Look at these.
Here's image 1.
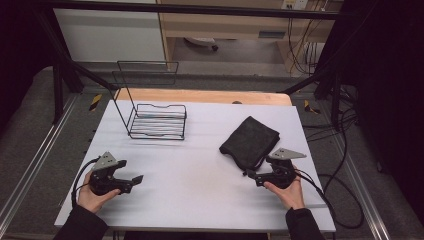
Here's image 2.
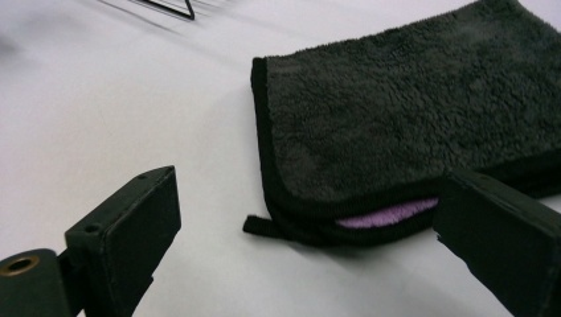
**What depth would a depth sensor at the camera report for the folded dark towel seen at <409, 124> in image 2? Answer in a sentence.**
Relative to the camera, the folded dark towel seen at <409, 124> in image 2 sits at a depth of 16.1 centimeters.

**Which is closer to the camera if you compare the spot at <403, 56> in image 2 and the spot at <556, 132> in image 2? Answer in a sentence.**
Of the spot at <403, 56> in image 2 and the spot at <556, 132> in image 2, the camera is closer to the spot at <556, 132> in image 2.

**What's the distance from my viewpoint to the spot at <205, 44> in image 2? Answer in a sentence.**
The range from the camera to the spot at <205, 44> in image 2 is 27.6 centimeters.

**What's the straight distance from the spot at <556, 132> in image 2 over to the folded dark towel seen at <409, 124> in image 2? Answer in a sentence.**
Between the spot at <556, 132> in image 2 and the folded dark towel seen at <409, 124> in image 2, the distance is 7.0 centimeters.

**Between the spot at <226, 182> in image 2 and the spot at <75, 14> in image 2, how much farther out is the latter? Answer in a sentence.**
Measured from the camera, the spot at <75, 14> in image 2 sits behind the spot at <226, 182> in image 2 by 17.8 centimeters.

